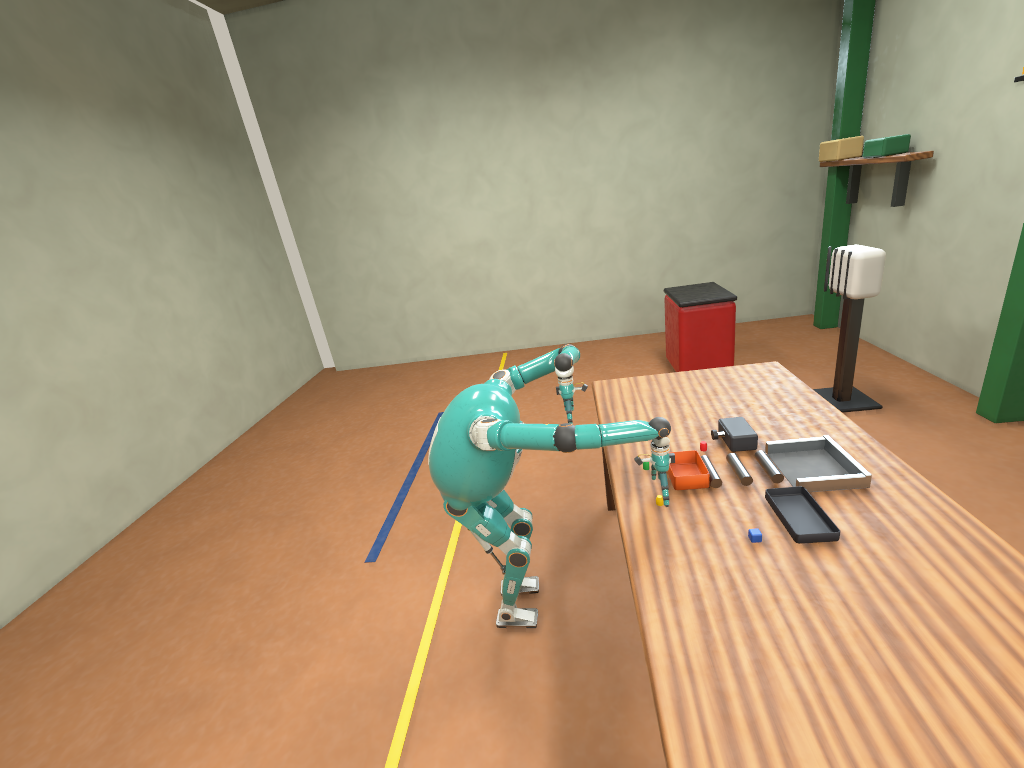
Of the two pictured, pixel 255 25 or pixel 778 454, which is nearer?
pixel 778 454

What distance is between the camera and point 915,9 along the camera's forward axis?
11.836 feet

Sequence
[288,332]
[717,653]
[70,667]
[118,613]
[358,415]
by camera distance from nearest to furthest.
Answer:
[717,653]
[70,667]
[118,613]
[358,415]
[288,332]

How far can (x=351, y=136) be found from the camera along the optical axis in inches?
207.03

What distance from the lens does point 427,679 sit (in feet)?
6.715

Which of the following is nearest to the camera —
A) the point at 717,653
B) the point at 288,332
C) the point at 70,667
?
the point at 717,653

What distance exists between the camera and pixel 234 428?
4.788 metres

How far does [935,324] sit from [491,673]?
168.00 inches

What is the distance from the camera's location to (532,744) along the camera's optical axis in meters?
1.744

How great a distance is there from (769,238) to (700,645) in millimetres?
5415

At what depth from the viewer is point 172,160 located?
14.361 ft

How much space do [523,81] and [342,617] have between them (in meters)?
5.161

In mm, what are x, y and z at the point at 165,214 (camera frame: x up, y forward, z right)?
(1537, 4232, -3142)

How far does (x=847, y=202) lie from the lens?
14.697ft

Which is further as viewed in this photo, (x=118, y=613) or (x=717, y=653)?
(x=118, y=613)

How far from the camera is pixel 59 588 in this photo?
9.879ft

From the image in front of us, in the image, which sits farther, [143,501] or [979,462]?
[143,501]

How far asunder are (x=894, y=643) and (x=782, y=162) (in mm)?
5378

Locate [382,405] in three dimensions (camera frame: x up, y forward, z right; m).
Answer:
(-0.232, 5.032, -1.397)

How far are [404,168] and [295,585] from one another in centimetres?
449.4

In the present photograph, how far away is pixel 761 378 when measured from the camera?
2.347 metres

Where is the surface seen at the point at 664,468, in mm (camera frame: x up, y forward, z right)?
(-273, 1509, 493)

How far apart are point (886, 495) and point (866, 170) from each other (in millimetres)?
4307
